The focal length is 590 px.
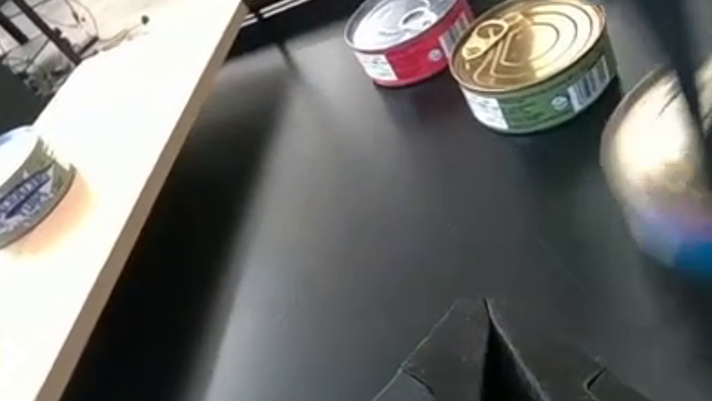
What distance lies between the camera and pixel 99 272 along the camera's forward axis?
33.3cm

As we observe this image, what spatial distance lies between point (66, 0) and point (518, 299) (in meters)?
4.815

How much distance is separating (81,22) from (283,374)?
13.819ft

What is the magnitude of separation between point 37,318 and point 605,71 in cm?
32.2

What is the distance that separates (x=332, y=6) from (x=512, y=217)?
31.2cm

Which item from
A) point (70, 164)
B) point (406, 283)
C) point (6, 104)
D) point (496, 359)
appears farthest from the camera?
point (6, 104)

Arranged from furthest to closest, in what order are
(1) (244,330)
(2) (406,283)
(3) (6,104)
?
(3) (6,104), (1) (244,330), (2) (406,283)

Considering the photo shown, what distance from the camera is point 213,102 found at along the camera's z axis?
0.509m

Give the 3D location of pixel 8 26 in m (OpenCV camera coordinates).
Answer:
(-2.123, -1.068, 3.977)

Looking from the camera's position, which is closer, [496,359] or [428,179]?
[496,359]

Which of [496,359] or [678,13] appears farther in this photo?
[678,13]

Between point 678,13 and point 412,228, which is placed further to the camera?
point 412,228

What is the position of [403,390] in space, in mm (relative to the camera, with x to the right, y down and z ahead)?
(6, 22, 68)

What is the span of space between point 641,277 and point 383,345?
0.113 m

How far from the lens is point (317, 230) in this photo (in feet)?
1.101

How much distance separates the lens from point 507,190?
0.931ft

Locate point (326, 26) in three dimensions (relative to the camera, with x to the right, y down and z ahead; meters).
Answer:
(-0.022, -0.144, 0.503)

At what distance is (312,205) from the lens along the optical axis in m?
0.354

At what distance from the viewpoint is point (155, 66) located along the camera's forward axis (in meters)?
0.499

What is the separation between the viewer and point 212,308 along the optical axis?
33.6 centimetres

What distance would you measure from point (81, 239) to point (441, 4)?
0.847 ft

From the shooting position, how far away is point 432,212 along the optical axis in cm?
29.9

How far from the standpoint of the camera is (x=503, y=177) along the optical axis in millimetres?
290
